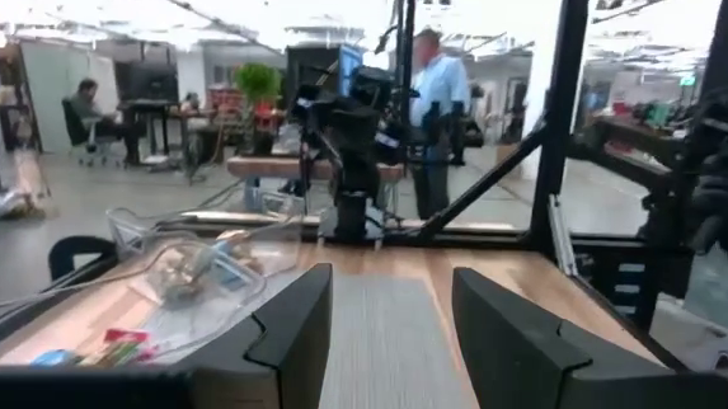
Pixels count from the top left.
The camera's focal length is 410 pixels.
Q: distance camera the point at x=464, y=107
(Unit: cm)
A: Roughly 236.8 cm.
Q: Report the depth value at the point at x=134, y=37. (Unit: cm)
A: Roughly 474.3 cm.
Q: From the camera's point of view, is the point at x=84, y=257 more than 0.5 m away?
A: Yes.
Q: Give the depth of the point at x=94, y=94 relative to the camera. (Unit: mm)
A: Roughly 4821 mm.
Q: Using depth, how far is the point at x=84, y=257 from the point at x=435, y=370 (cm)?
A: Roughly 55.3 cm.
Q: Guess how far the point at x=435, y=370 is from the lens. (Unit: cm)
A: Roughly 41.2 cm.
